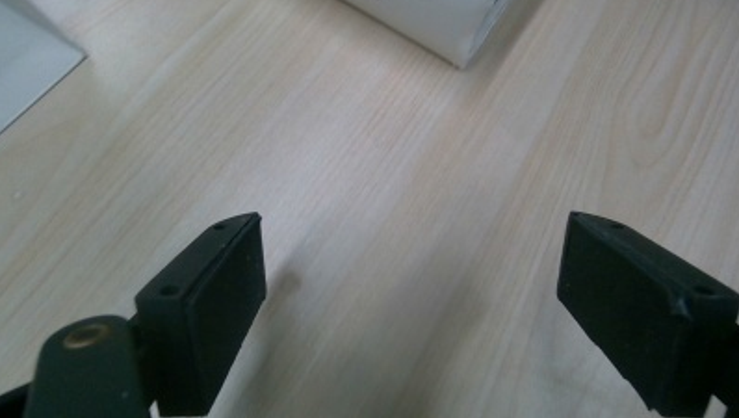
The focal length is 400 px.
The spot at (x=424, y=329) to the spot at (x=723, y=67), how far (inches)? 6 inches.
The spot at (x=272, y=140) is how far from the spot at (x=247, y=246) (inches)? 2 inches.
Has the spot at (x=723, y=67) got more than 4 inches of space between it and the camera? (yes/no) Yes.
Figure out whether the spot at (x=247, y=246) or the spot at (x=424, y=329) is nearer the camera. The spot at (x=247, y=246).
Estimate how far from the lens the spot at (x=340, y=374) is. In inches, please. 4 inches.
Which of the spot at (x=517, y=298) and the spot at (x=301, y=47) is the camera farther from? The spot at (x=301, y=47).
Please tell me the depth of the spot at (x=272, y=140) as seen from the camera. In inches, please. 5 inches.
